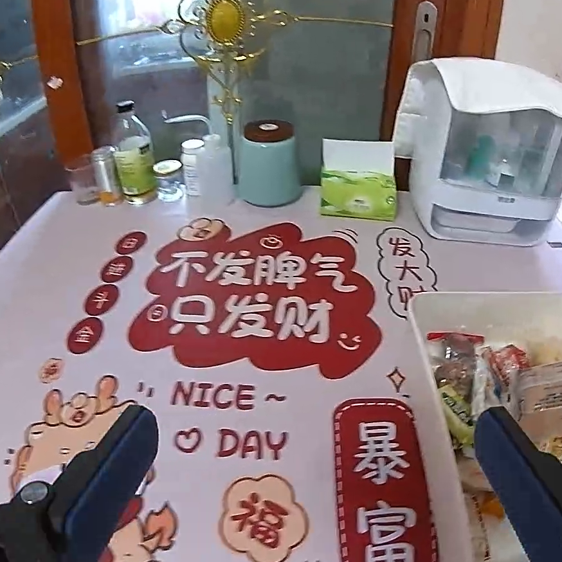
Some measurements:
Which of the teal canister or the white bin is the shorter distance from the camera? The white bin.
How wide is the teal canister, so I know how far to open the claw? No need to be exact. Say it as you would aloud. Ten centimetres.
